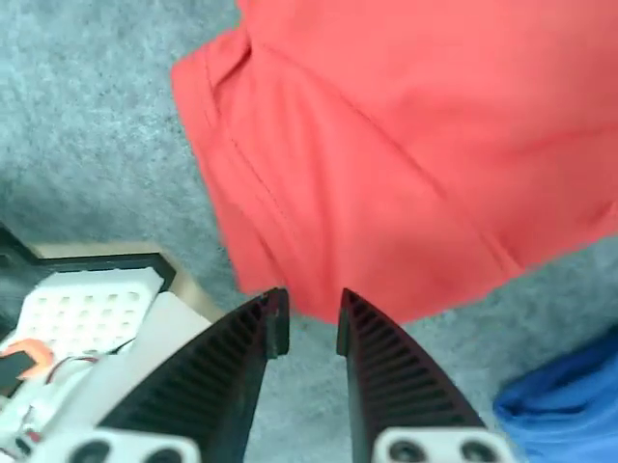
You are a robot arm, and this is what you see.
[request] If I'm looking through this camera, how far away is point (21, 79) (m)?
[reply] I'd estimate 0.176 m.
[request] What's the camera's distance to point (495, 244) (m)?
[reply] Its depth is about 0.208 m.
[request] What's the camera's distance to point (140, 212) (m)?
[reply] Somewhere near 0.200 m.
[request] Straight-line distance, point (495, 244) to point (140, 212) (m)?
[reply] Around 0.167 m.
[request] Pick the farther one: point (263, 161) or point (306, 384).
[reply] I think point (306, 384).
